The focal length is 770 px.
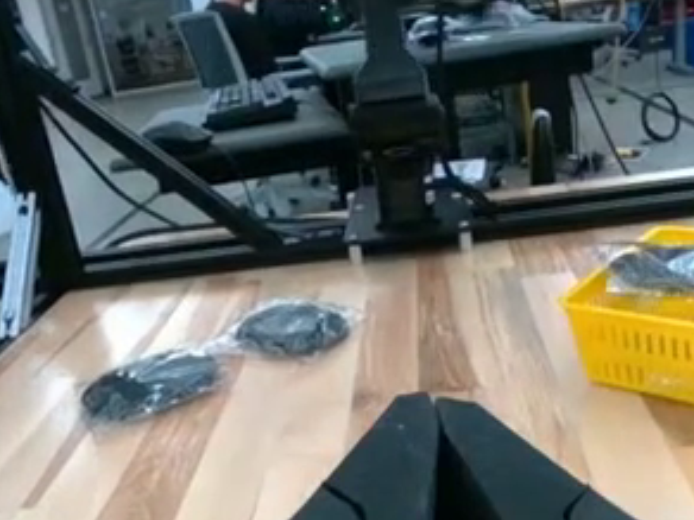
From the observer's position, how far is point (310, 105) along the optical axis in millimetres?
1285

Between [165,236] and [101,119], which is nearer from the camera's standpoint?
[101,119]

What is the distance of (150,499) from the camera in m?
0.429

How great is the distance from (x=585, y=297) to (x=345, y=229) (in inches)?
13.86

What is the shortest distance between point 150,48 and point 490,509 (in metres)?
5.052

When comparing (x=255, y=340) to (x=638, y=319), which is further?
(x=255, y=340)

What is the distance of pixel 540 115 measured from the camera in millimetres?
1624

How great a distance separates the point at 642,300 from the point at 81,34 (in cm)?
479.7

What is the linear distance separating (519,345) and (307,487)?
0.646 ft

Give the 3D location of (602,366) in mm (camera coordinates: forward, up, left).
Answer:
(461, -64, -154)

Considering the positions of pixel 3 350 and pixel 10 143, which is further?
pixel 10 143

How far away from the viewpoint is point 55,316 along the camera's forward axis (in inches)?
29.38

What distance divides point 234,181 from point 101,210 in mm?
278

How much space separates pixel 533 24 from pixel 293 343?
0.963 meters

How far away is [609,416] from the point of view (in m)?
0.436

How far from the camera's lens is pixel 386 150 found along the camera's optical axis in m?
0.743

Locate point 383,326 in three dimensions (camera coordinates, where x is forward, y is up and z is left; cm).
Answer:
(60.6, -5.2, -2.9)

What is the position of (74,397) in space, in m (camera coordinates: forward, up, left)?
(0.567, -0.101, 0.199)

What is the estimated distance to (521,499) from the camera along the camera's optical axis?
72 millimetres

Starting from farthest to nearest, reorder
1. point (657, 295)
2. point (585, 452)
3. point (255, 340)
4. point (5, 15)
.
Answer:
point (5, 15), point (255, 340), point (657, 295), point (585, 452)

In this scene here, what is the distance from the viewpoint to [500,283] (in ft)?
2.151

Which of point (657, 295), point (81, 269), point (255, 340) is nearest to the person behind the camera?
point (657, 295)

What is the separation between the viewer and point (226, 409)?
51.6 cm
